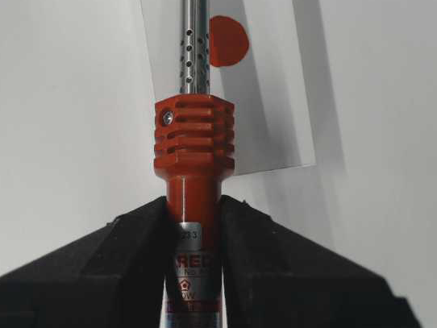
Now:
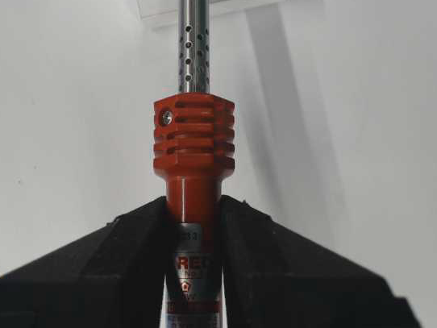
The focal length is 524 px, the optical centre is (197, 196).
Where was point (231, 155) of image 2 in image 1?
on the gripper
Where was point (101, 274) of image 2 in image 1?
on the gripper
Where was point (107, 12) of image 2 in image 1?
[133, 162]
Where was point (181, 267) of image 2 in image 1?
moved
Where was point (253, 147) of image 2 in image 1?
hidden
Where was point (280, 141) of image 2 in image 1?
hidden
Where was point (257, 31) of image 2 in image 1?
[281, 189]
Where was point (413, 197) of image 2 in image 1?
out of view
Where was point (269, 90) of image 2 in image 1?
hidden
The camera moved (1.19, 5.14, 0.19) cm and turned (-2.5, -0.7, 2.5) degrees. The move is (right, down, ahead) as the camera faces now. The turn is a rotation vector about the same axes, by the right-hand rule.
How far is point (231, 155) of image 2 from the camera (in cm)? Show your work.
Same point in image 1: it moves with the camera, so can't triangulate
Depth by eye ≈ 15.5 cm
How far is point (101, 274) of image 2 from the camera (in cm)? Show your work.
Same point in image 1: it moves with the camera, so can't triangulate
Depth by eye ≈ 8.6 cm
